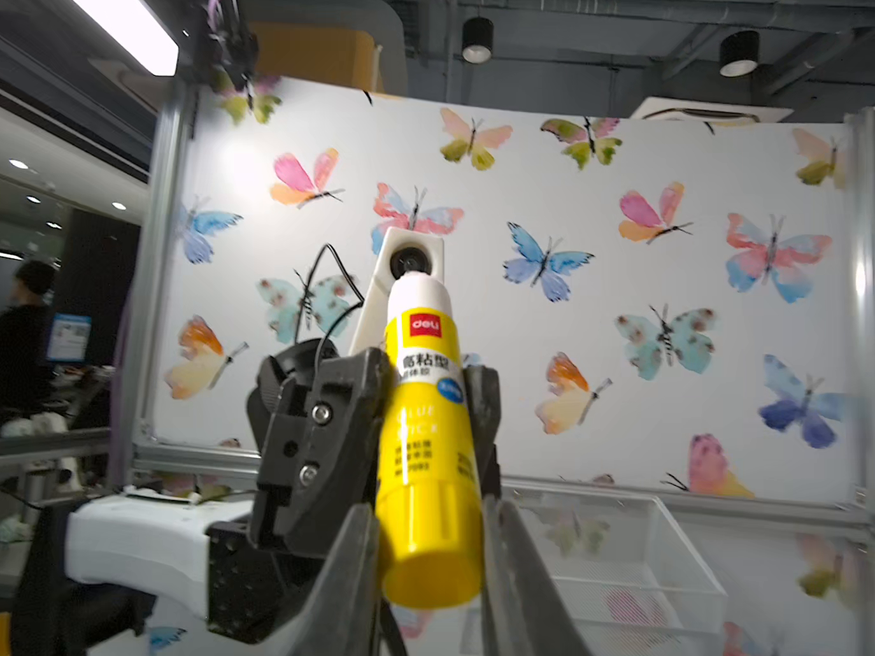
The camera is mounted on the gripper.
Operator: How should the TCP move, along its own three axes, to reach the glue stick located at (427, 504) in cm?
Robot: 0.1 right, 1.2 up and 0.3 back
